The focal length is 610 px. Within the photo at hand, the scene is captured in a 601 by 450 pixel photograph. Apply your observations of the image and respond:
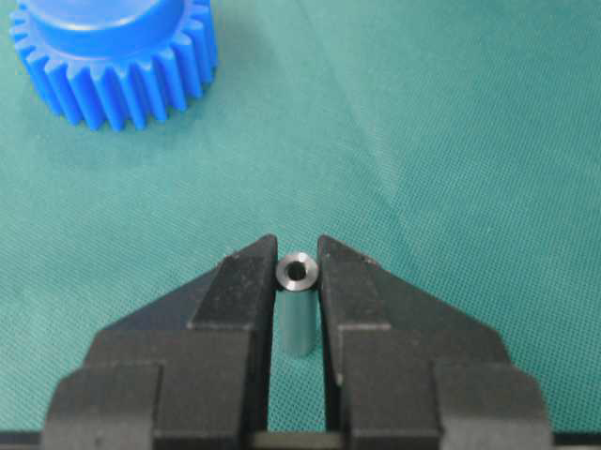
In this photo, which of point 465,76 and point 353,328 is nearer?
point 353,328

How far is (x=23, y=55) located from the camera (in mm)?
236

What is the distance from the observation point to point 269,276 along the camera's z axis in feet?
0.424

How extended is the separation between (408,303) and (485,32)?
0.695 feet

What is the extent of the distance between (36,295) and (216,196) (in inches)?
2.85

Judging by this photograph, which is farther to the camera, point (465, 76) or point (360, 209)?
point (465, 76)

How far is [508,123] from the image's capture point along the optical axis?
0.251 meters

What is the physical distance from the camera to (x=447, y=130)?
248mm

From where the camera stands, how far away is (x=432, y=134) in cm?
24.7

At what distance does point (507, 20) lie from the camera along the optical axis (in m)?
0.283

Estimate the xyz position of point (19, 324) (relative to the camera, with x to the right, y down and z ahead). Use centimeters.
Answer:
(-9.3, 3.1, 20.5)

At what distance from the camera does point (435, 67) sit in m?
0.267

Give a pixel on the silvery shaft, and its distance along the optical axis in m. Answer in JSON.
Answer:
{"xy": [298, 274], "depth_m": 0.149}

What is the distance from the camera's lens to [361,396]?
84mm

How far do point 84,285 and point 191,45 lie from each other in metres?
0.099

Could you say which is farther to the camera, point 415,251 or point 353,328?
point 415,251

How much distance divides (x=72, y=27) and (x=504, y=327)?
0.600 feet

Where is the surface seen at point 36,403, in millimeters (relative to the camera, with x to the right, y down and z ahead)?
(-82, 53, 191)
